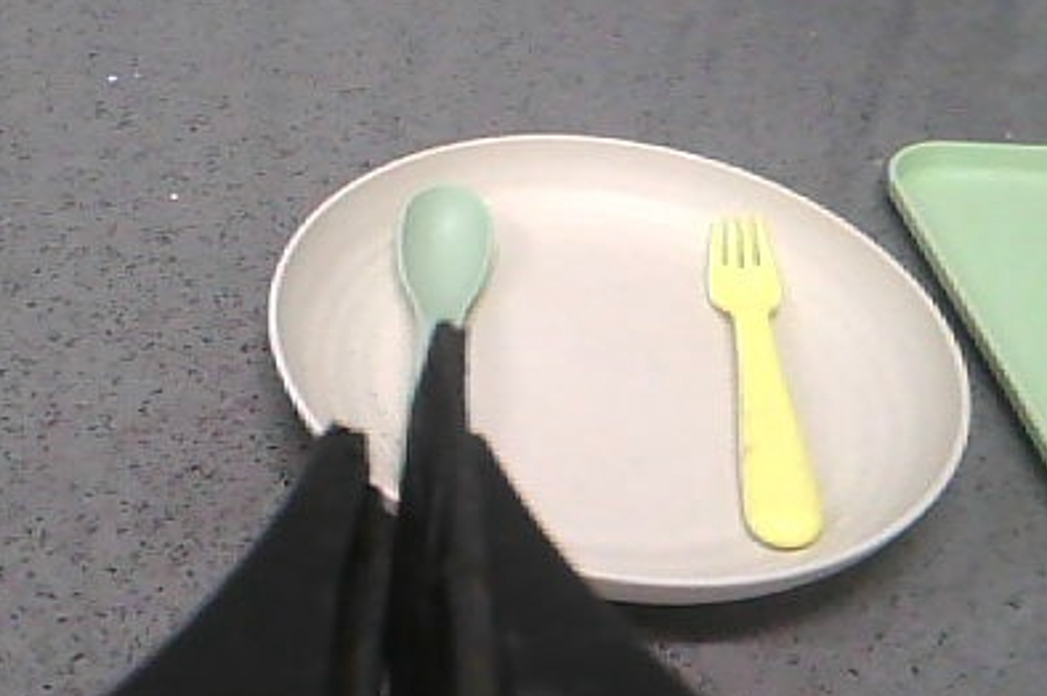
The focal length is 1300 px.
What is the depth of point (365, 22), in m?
0.656
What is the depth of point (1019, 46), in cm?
67.2
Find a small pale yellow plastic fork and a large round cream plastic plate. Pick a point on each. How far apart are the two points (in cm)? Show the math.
Small pale yellow plastic fork: pixel (777, 479), depth: about 39.2 cm
Large round cream plastic plate: pixel (601, 351), depth: about 45.0 cm
Gap in the image plane: about 5.5 cm
Depth gap = 45.0 - 39.2 = 5.8 cm
Distance = sqrt(gap in the image plane^2 + depth gap^2) = sqrt(5.5^2 + 5.8^2) = 8.0 cm
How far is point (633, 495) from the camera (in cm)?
39.9
